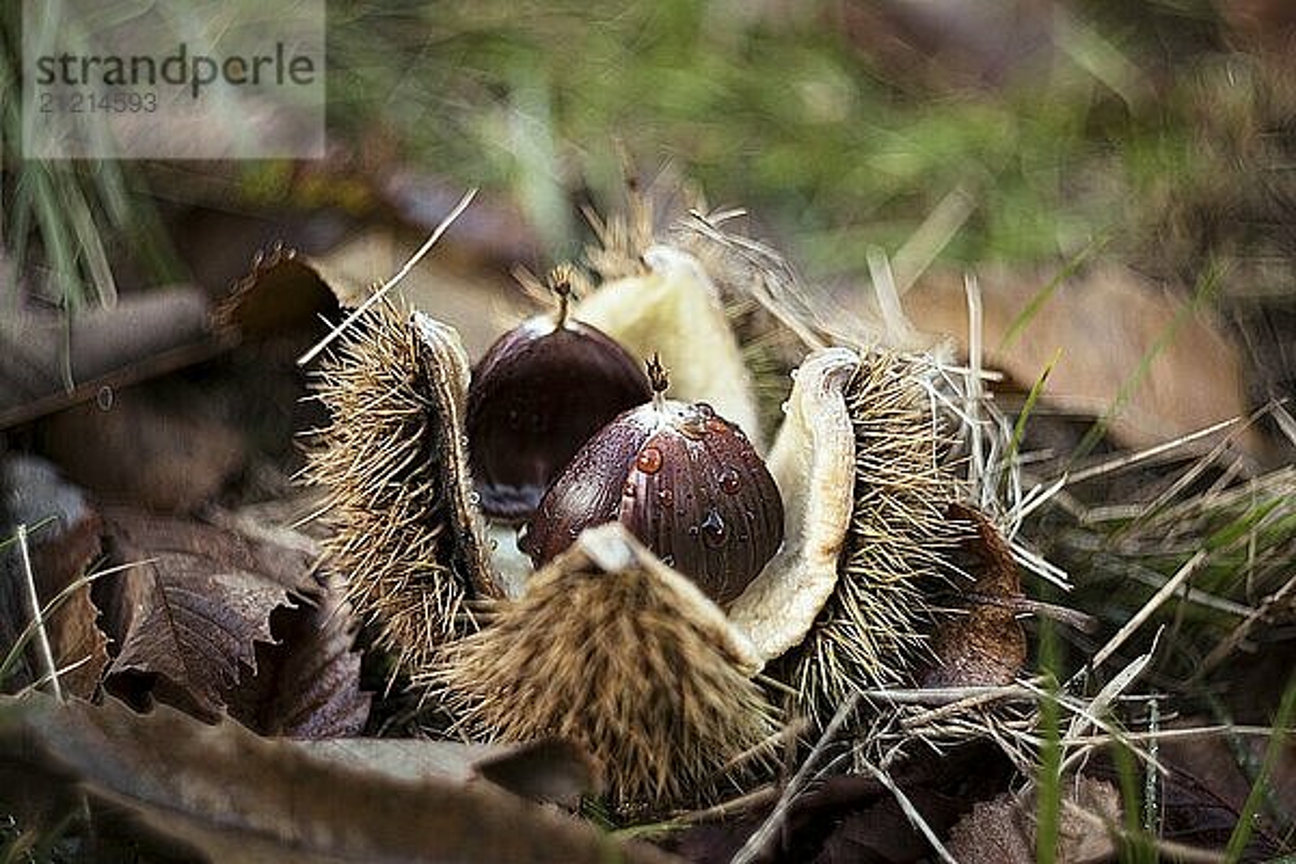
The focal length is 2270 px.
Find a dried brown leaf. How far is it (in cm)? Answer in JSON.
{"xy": [476, 761], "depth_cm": 23.7}
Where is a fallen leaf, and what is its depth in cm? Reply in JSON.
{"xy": [1100, 348], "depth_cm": 34.4}
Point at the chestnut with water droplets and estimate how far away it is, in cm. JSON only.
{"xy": [668, 493], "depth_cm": 26.1}
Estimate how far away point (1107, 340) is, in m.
0.346
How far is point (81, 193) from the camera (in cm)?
36.2
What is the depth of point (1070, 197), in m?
0.423
